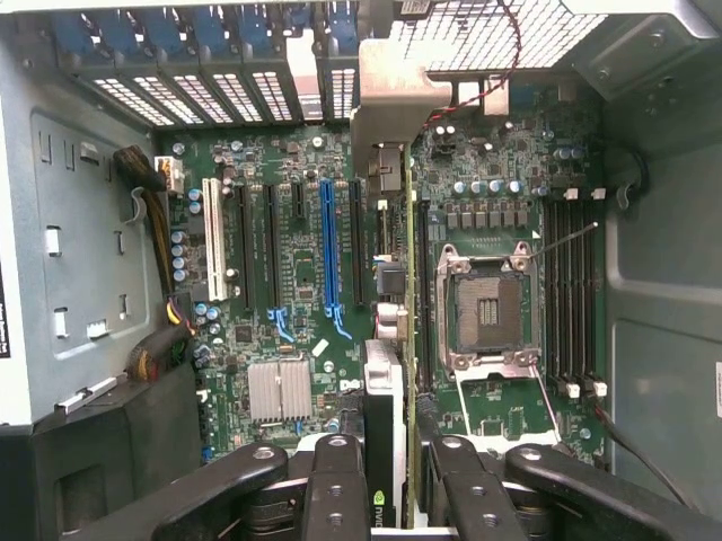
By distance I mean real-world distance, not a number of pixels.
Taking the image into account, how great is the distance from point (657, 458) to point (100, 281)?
0.362 m

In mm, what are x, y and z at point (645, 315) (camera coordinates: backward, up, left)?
(-296, -26, -192)

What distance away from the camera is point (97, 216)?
0.796 feet

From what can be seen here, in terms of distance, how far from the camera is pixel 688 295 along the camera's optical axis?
0.851 feet

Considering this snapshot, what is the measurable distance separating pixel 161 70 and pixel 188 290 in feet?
0.517

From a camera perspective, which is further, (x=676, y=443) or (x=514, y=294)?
(x=514, y=294)

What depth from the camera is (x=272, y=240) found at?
0.317 m

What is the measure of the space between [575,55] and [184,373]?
12.53 inches

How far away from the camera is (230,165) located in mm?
322

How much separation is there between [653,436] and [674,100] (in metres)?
0.214

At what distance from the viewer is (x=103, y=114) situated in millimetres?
253

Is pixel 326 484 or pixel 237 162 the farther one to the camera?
pixel 237 162

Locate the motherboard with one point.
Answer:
[295, 272]

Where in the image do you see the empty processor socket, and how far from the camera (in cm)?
[487, 306], 33.2 cm

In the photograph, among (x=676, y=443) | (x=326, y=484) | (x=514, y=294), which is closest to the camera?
(x=326, y=484)

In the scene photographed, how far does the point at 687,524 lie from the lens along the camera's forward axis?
3.01 inches

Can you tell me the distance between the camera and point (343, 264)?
32.7 centimetres

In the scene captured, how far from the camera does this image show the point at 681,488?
269mm

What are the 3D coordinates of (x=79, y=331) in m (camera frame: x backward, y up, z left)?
(-0.221, -0.028, 0.141)
